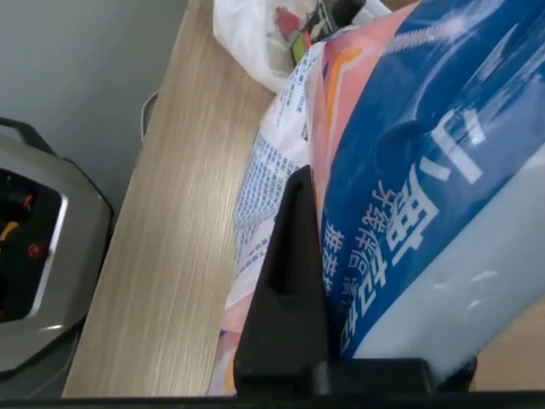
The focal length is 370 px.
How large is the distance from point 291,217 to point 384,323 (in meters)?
0.037

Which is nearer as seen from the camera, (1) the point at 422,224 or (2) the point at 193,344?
(1) the point at 422,224

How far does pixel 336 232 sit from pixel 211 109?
404mm

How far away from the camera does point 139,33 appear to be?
1.337m

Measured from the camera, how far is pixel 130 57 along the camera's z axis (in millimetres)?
1289

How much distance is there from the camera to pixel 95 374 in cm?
31.1

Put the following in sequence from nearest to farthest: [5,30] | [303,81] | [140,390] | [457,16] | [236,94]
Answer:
[457,16], [303,81], [140,390], [236,94], [5,30]

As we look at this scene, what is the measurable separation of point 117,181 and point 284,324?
1.147 m

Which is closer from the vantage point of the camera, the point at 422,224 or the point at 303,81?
the point at 422,224

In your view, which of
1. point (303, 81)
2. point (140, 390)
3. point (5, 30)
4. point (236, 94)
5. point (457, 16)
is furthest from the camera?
point (5, 30)

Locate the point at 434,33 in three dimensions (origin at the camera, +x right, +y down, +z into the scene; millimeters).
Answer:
(26, -28, 58)

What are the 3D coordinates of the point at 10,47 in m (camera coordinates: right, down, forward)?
(-0.768, -0.463, 1.128)

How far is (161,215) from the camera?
380 mm

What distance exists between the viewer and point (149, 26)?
4.485ft

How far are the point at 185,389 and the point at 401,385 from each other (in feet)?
1.058

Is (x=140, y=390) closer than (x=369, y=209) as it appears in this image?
No

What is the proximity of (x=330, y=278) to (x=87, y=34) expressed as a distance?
1.443m

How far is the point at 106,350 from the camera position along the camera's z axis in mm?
320

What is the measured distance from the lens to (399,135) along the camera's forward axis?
0.061 m

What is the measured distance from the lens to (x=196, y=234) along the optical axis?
38.9 centimetres

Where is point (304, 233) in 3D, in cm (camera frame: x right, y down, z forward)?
(0.8, 0.7, 8.7)

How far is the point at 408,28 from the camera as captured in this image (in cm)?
6.3

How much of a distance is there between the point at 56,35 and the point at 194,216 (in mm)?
1141
